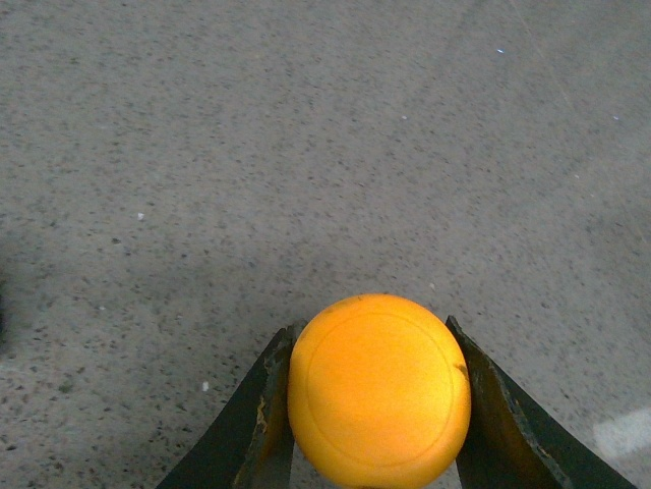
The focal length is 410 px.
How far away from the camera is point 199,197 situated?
0.679 ft

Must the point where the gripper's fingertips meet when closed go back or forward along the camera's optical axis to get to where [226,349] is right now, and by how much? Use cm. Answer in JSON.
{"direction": "forward", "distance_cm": 7.4}

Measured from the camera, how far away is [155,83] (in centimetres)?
23.1

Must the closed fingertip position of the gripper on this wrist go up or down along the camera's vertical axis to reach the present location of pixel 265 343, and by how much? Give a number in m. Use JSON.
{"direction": "down", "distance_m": 0.020}

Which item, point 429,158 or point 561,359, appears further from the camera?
point 429,158

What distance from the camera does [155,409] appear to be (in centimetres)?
15.8

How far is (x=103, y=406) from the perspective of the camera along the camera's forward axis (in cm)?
15.4

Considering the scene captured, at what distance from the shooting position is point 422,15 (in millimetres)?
341

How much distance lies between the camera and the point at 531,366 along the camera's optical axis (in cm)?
21.1

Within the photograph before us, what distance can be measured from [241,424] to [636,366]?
0.830 ft

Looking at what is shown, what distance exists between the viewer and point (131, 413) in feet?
0.510

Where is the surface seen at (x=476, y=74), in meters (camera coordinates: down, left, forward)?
(-0.140, -0.121, 0.321)

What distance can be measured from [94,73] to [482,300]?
0.248 m

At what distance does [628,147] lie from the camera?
33.1 cm

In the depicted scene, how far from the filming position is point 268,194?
0.218m

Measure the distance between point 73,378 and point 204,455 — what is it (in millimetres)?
124

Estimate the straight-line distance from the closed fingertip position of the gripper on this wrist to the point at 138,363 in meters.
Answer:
0.108

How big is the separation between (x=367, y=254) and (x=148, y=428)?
0.420 feet

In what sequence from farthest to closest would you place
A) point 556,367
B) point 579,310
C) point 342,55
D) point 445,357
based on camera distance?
point 342,55
point 579,310
point 556,367
point 445,357

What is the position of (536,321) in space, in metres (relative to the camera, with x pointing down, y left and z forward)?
(0.040, -0.118, 0.225)

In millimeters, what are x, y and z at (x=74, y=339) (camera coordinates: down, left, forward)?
(36, 101, 162)

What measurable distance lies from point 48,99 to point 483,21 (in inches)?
13.81

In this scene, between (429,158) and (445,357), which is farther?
(429,158)

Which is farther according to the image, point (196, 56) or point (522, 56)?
point (522, 56)

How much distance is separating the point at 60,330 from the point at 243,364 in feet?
0.244

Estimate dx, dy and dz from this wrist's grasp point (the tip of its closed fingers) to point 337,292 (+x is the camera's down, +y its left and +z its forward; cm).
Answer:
(0.0, 0.3, 10.0)

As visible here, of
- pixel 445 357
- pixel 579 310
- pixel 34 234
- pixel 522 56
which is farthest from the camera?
pixel 522 56
